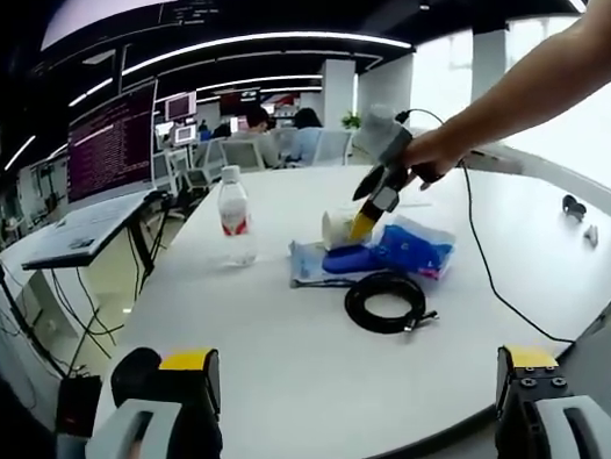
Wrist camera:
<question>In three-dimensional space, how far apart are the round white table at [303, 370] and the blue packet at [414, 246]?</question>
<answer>0.267 meters</answer>
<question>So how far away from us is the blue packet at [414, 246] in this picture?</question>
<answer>0.384 meters</answer>
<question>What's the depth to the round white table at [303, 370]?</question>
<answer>0.244 meters</answer>
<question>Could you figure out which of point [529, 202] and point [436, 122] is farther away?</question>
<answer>point [436, 122]</answer>
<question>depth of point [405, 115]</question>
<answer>0.321 meters</answer>
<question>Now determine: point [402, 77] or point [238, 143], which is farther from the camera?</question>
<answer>point [402, 77]</answer>
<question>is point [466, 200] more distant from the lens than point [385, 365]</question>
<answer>yes</answer>
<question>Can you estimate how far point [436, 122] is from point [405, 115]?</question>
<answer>4.117 meters</answer>
